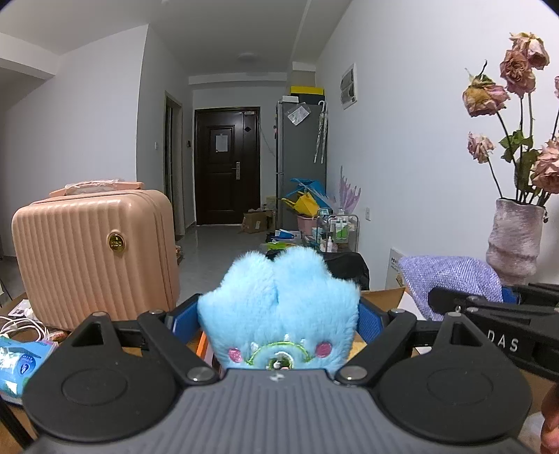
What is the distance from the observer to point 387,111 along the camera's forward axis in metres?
1.338

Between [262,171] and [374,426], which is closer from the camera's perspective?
[374,426]

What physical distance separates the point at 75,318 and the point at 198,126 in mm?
4546

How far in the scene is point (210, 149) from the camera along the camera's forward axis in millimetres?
4359

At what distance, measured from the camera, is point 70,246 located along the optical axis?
293 mm

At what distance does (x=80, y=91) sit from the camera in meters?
1.938

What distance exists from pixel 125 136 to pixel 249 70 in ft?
8.462

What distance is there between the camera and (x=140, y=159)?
7.691 feet

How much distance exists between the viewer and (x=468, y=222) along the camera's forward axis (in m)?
0.781

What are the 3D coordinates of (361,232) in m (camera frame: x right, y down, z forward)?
(0.614, -0.011, 1.872)

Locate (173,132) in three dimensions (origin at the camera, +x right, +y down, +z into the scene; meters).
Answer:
(-1.579, -1.516, 3.495)

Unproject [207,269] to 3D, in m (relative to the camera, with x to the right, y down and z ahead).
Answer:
(-0.747, 0.377, 2.669)

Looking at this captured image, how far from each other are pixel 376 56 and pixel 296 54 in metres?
2.020

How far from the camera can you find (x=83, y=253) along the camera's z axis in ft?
0.976

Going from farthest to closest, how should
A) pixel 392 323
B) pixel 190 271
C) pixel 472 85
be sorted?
1. pixel 190 271
2. pixel 472 85
3. pixel 392 323

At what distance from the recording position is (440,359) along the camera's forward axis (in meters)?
0.057

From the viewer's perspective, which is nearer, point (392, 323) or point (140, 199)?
point (392, 323)

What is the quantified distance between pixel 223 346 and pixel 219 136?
4.671 metres

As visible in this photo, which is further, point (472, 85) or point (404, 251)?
point (404, 251)

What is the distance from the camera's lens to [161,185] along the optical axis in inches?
118.52

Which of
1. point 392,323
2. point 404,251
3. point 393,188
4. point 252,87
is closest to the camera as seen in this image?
point 392,323

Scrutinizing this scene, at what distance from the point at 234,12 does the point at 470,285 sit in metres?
2.986

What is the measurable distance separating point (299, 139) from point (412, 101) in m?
1.788
